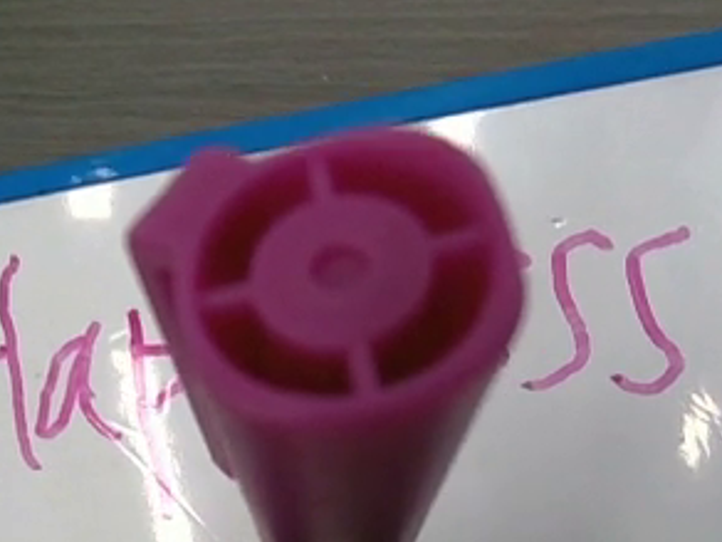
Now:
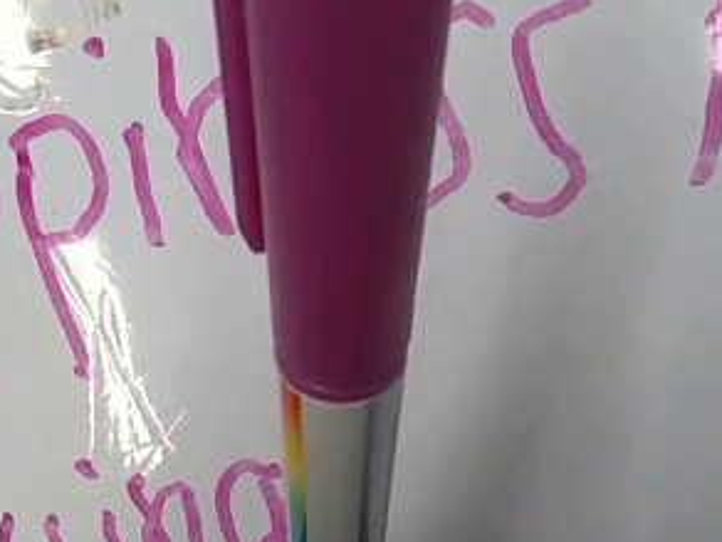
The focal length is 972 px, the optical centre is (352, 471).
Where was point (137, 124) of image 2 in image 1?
hidden
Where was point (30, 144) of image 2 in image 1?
hidden
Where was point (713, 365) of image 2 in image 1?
out of view
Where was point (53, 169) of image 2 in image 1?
hidden
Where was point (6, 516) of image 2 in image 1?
out of view
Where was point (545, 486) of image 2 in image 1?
out of view
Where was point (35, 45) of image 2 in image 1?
hidden
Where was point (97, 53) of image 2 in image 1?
hidden
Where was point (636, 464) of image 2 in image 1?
out of view
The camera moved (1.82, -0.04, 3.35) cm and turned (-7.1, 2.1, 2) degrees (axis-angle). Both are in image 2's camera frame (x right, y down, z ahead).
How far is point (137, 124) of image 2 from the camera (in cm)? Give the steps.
Match in image 1: hidden, so can't triangulate
Depth by eye: about 14.7 cm
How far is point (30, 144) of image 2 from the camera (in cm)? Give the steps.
Match in image 1: hidden, so can't triangulate
Depth by eye: about 15.2 cm
